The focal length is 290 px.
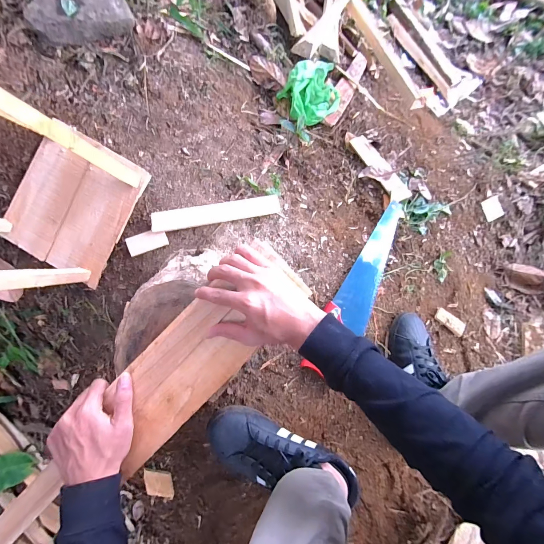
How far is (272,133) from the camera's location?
0.73m

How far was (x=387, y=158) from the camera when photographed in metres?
0.79

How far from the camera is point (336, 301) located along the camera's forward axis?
585mm

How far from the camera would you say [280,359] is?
1.823 feet

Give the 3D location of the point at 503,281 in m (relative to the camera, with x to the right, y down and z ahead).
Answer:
(0.639, 0.026, 0.808)

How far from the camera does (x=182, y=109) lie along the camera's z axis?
0.61 meters

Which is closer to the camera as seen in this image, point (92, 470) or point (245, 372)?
point (92, 470)

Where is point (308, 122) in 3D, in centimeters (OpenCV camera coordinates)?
(9.4, -38.8, 75.8)

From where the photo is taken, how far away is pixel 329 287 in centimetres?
59.4

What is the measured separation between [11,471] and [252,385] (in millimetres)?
626

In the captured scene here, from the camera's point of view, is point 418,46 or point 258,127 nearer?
point 258,127

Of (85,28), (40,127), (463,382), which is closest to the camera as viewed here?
(40,127)

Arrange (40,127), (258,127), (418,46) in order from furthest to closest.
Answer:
(418,46)
(258,127)
(40,127)

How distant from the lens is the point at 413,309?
2.211ft

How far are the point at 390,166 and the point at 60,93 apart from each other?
74.8cm

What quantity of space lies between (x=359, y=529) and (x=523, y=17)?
1769 millimetres

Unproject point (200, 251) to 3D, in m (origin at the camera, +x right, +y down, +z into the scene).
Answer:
(-0.116, -0.033, 0.475)

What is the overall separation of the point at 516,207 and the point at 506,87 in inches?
22.42

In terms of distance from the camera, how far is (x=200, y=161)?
0.60 metres

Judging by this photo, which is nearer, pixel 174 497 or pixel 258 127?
pixel 174 497

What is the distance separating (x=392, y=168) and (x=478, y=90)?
65.9 cm

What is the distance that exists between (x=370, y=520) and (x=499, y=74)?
4.868 ft

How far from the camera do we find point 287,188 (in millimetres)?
668
